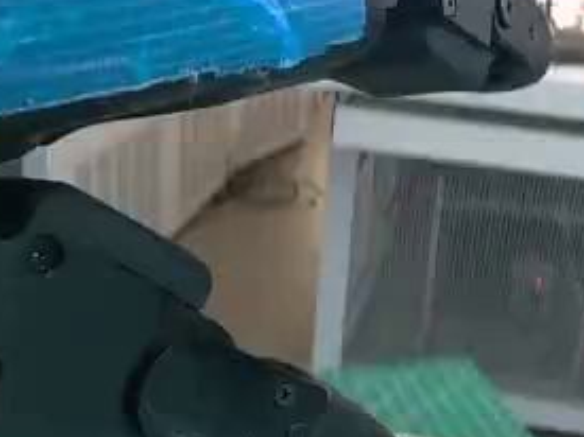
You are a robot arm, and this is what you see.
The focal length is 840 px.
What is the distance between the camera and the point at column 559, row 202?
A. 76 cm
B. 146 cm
B. 146 cm
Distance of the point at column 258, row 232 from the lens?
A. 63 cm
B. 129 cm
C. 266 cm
C. 266 cm
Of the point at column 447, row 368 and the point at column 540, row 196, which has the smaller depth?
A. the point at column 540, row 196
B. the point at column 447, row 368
B. the point at column 447, row 368
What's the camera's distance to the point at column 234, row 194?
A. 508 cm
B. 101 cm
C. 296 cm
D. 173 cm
C. 296 cm
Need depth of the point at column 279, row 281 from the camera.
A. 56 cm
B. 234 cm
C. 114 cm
B. 234 cm
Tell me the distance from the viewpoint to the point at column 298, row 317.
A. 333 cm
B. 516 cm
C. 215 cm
C. 215 cm
